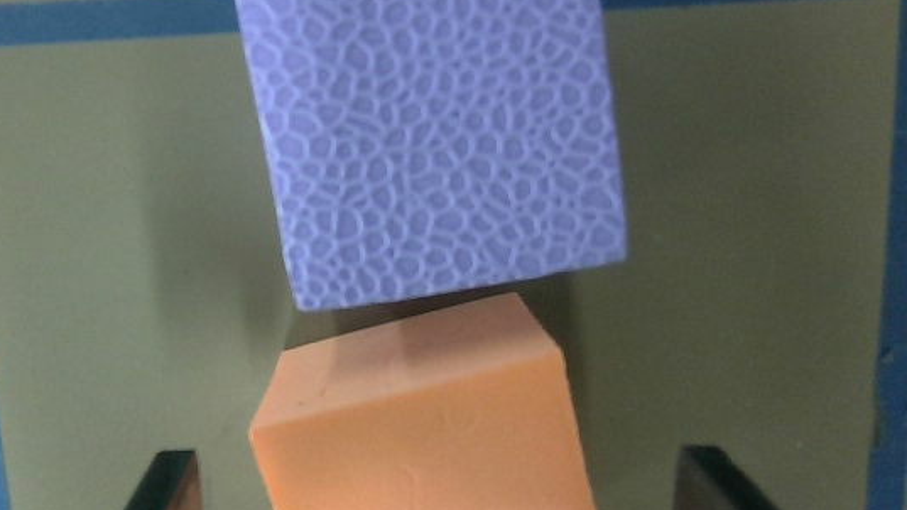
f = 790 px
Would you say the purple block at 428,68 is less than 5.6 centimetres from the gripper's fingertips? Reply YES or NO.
NO.
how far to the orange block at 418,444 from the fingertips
1.6 centimetres.
